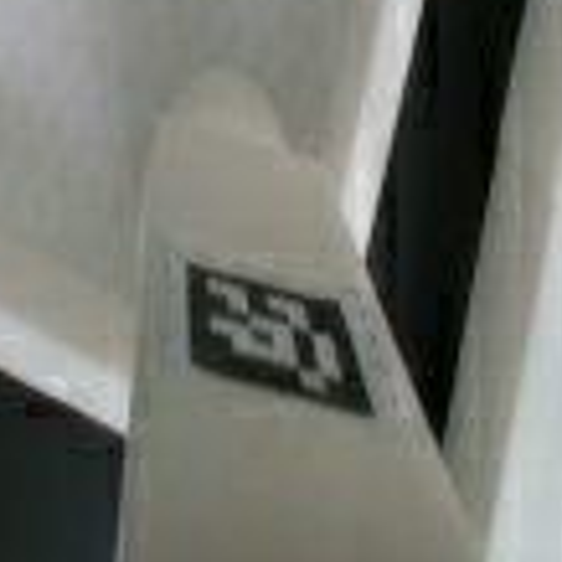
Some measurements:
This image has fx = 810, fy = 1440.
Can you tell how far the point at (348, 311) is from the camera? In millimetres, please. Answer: Approximately 109 millimetres.
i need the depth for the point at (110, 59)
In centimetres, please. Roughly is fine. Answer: Around 17 centimetres.
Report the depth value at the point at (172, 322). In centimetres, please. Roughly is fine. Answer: About 10 centimetres from the camera.
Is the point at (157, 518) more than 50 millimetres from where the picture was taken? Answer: Yep.
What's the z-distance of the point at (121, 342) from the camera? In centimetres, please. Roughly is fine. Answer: Looks like 17 centimetres.
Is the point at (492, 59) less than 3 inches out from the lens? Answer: Nope.
